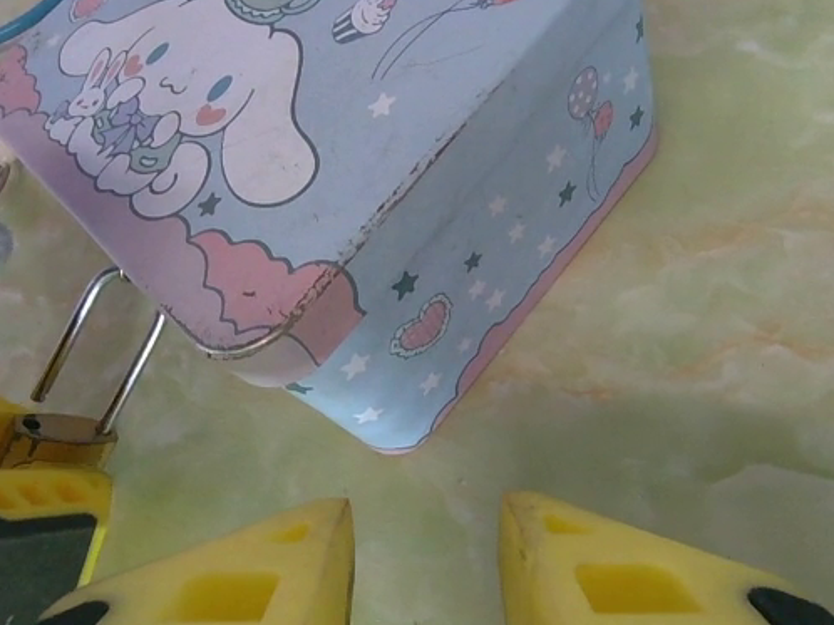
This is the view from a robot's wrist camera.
> Does the TCP fall short of the pastel cartoon tin at [377, 119] after 4 centimetres along its heading?
Yes.
> How should I move — left/right, up/down — so the gripper aims at the pastel cartoon tin at [377, 119]? Tell me briefly.
Shift it 0.9 centimetres to the left and 4.5 centimetres up.
> Sideways, where's the padlock at [59, 433] compared to the fingertips? Tell me briefly.
Best guess: 10.6 centimetres to the left.
> Please report the distance between the lens and the padlock at [59, 433]. Tell me briefly.
19.0 centimetres or so.
